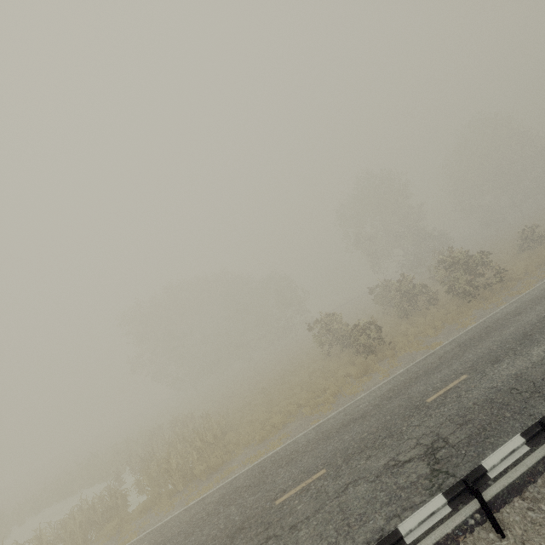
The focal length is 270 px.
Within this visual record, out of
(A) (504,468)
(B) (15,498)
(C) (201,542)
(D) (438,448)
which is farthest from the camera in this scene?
(B) (15,498)

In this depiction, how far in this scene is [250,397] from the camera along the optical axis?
22422 millimetres

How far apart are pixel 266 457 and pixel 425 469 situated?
6992mm

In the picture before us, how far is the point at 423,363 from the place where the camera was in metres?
12.5

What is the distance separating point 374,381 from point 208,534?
9288mm

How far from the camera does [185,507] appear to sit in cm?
1103

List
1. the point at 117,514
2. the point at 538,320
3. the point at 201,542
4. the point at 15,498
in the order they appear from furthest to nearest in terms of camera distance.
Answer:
the point at 15,498, the point at 117,514, the point at 538,320, the point at 201,542

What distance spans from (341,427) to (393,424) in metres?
2.27

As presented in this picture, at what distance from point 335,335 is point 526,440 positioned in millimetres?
17099

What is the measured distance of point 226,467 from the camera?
1306cm

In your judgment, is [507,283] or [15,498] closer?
[507,283]

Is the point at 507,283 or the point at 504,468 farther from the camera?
the point at 507,283

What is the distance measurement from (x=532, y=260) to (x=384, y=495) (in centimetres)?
2098

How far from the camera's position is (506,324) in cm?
1188

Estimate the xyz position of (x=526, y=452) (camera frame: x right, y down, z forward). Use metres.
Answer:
(5.44, 3.85, 5.83)

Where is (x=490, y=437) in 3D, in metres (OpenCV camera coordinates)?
(5.29, 4.01, 6.63)

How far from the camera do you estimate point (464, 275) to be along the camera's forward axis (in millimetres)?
18438

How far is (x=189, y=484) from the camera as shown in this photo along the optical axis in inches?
524
